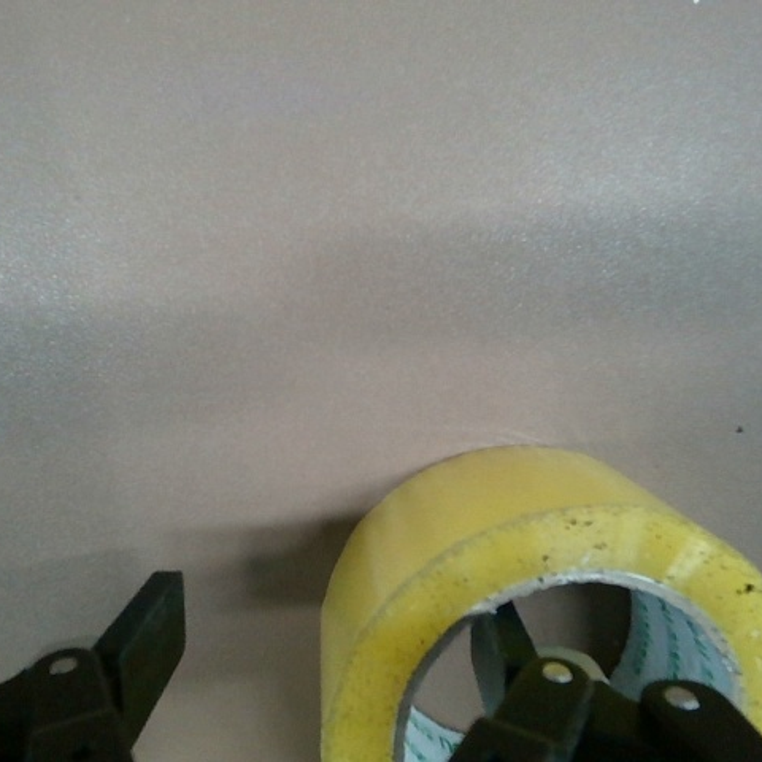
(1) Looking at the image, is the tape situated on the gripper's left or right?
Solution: right
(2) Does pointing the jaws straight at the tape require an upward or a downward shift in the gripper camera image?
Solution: Needs to go up.
